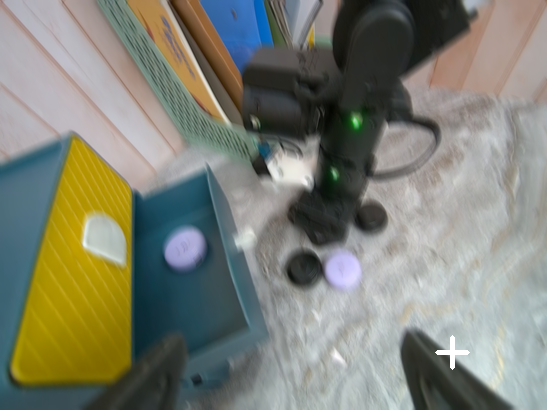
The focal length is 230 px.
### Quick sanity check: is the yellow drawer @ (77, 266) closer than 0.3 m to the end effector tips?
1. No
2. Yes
2

